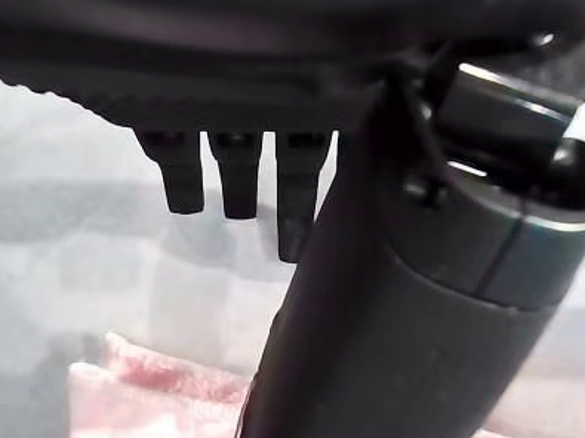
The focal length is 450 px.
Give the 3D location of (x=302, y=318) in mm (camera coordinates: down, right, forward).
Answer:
(15, 2, 67)

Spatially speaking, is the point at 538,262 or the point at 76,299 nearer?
the point at 538,262

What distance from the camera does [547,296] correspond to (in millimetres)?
51

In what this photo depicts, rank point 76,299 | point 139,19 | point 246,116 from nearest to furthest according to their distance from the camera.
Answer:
point 139,19
point 246,116
point 76,299

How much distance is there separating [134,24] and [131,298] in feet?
0.797

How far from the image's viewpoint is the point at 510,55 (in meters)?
0.050

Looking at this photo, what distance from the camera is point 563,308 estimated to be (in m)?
0.180

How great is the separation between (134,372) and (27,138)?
17.7 centimetres

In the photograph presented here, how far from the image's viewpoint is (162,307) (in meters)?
0.258

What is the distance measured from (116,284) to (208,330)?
70mm

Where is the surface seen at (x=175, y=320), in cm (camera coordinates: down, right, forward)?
(5.9, -6.8, 25.4)

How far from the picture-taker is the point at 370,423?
0.063 metres

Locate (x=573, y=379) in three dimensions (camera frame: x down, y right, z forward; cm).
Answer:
(6.5, 11.4, 17.8)

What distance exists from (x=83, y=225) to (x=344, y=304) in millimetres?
262

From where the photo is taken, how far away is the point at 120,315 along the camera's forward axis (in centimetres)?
26.9

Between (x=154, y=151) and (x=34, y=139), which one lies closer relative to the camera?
(x=154, y=151)

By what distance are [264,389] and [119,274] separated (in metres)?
0.219

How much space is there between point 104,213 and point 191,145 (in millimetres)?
160

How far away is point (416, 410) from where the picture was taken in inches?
2.37

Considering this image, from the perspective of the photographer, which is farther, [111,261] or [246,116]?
[111,261]

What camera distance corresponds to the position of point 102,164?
0.276 meters

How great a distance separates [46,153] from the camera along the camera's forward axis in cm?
29.5

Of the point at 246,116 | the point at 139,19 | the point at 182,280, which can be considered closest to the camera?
the point at 139,19
